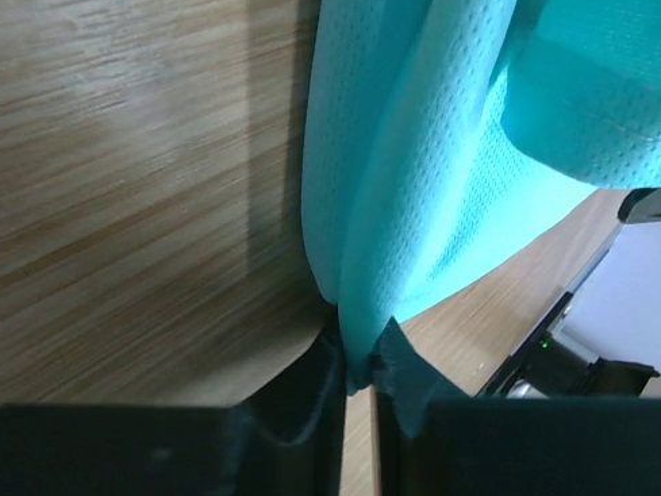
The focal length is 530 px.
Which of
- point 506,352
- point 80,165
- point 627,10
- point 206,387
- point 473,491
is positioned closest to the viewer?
point 473,491

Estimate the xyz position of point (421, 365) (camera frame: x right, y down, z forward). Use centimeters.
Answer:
(1.7, 2.1, 9.6)

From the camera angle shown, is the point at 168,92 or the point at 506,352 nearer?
the point at 168,92

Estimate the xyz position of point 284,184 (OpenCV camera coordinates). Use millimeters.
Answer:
(-8, -12, 98)

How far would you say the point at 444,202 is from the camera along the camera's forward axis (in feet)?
0.357

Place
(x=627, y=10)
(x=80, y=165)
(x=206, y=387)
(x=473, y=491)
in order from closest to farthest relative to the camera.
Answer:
(x=473, y=491), (x=80, y=165), (x=627, y=10), (x=206, y=387)

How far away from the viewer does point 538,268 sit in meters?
0.386

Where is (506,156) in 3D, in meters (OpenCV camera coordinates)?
(0.047, -0.025, 0.140)

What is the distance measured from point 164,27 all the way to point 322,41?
0.027m

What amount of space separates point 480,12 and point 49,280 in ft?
0.244

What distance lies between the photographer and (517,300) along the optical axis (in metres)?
0.388

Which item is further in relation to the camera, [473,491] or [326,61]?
[326,61]

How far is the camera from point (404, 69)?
90 millimetres

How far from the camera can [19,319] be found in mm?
72

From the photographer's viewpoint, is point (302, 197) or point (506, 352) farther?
point (506, 352)

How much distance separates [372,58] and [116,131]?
1.67 inches

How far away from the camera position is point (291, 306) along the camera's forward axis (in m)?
0.127

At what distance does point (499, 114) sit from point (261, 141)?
0.062 metres

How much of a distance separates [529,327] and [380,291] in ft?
1.664

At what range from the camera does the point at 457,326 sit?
0.915 ft

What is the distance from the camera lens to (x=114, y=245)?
3.03 inches

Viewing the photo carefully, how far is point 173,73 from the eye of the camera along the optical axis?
0.068 meters

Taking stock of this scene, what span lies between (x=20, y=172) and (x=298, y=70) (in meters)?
0.042
